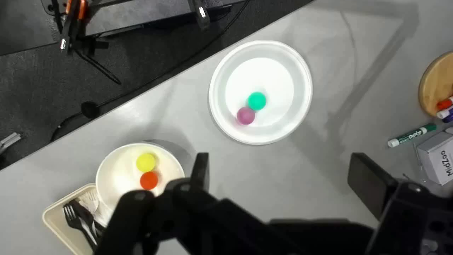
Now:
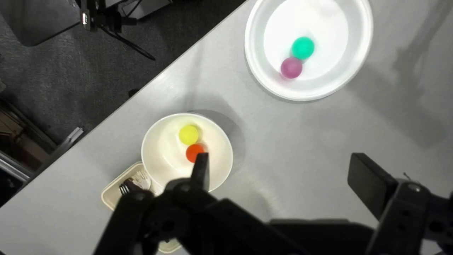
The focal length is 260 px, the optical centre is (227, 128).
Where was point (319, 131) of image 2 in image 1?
[263, 171]
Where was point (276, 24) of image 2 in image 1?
[238, 78]
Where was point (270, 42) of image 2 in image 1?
[230, 91]
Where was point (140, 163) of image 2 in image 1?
[92, 184]
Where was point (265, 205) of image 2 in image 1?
hidden
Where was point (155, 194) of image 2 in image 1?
[102, 216]
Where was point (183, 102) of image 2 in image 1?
[145, 131]
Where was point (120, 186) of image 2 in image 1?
[64, 206]
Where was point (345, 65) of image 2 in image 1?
[288, 120]
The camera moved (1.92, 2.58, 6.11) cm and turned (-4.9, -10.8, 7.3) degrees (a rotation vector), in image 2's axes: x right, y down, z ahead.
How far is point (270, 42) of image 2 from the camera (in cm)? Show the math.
Match in image 1: (230, 91)
Lens distortion: small
With the camera's turn undone = (230, 91) rotated by (4.9, 10.8, -7.3) degrees = (274, 64)
Disparity in y = 64 - 42 = 22 px
Pixels from centre = 64 - 128 = -64 px
Depth = (focal length * move down - pixels from centre * move ahead) / disparity = (260 * 2.58 - (-64) * 6.11) / 22 = (670.8 - (-391.04)) / 22 = 1061.84 / 22 = 48.3 cm
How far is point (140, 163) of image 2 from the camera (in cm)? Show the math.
Match in image 1: (92, 184)
Lens distortion: small
With the camera's turn undone = (92, 184) rotated by (4.9, 10.8, -7.3) degrees = (157, 170)
Disparity in x = 157 - 140 = 17 px
Pixels from centre = 157 - 227 = -70 px
Depth = (focal length * move right - pixels from centre * move ahead) / disparity = (260 * 1.92 - (-70) * 6.11) / 17 = (499.2 - (-427.7)) / 17 = 926.9 / 17 = 54.5 cm
